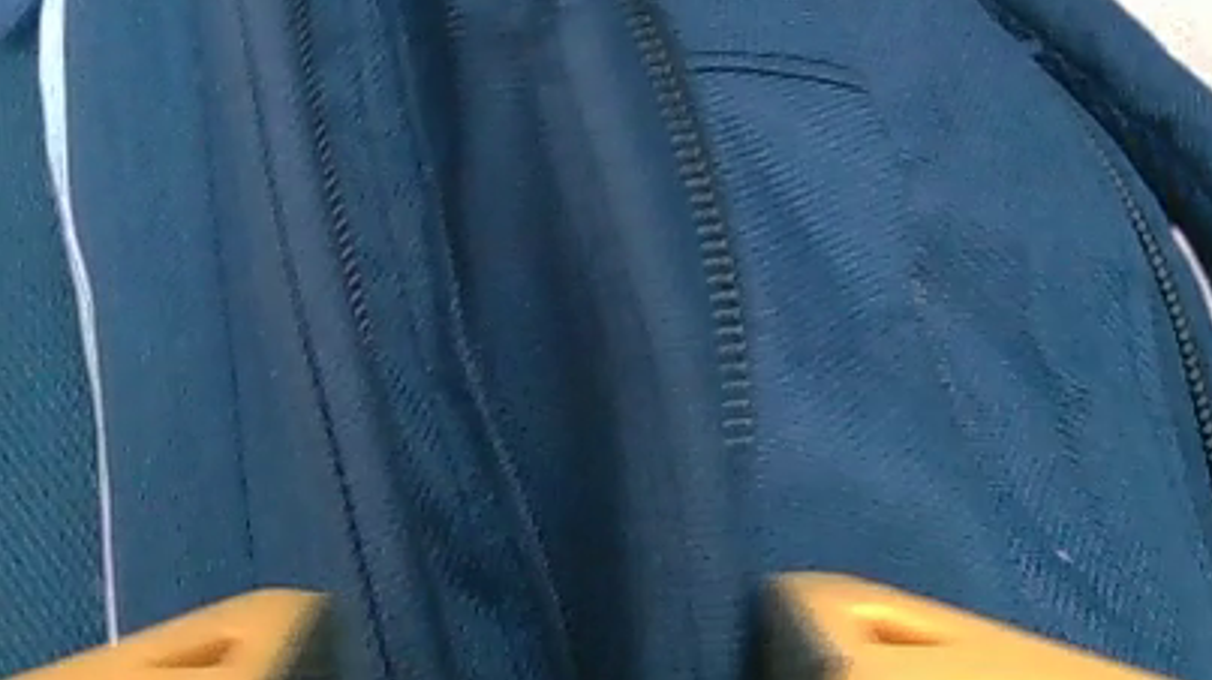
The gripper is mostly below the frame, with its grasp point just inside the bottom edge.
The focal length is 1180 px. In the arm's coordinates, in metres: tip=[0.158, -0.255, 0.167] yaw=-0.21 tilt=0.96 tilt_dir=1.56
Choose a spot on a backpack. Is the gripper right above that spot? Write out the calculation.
Backpack: at (383, 151)
Going straight down, the gripper lands at: (579, 658)
Offset right in the image: about -0.018 m
Offset up in the image: about 0.048 m
Image right, in the arm's axes = (cos(yaw), sin(yaw)) = (cos(-0.21), sin(-0.21)) = (0.978, -0.208)
Image up, in the arm's axes = (-sin(yaw), cos(yaw)) = (0.208, 0.978)
Move = offset right * image right + offset up * image up = -0.018 * (0.978, -0.208) + 0.048 * (0.208, 0.978) = (-0.008, 0.051) m
Target = tip + move = (0.158, -0.255) + (-0.008, 0.051) = (0.150, -0.204) m
Distance to move = sqrt((-0.008)^2 + 0.051^2) = 0.052 m
Lined up (within 0.02 m)? 0.052 >= 0.02, so no
